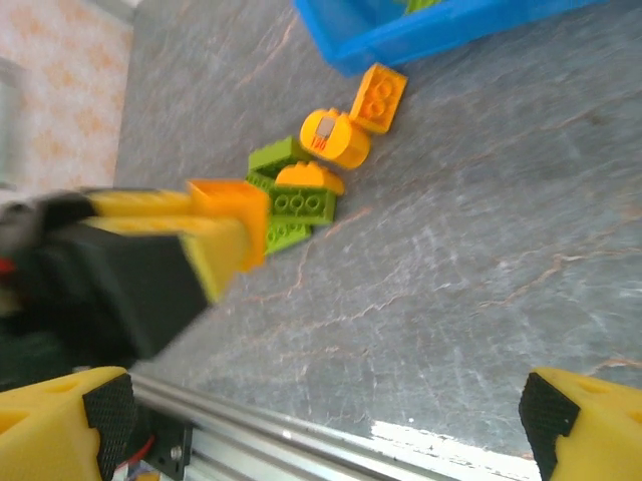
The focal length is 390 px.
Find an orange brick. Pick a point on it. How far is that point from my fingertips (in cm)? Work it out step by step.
Where the fingertips would meet: at (326, 384), depth ≈ 9.3 cm
Orange brick: at (378, 97), depth ≈ 33.5 cm
Ahead = object depth − fingertip depth = 33.5 − 9.3 = 24.2 cm
Right of the fingertips ≈ 4.5 cm
Down from the fingertips ≈ -15.5 cm
Total distance = √(ahead² + right² + down²) = √(24.2² + 4.5² + (-15.5)²) = 29.1 cm
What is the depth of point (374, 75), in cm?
33.1
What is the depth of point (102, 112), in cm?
80.3
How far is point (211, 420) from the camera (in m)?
0.45
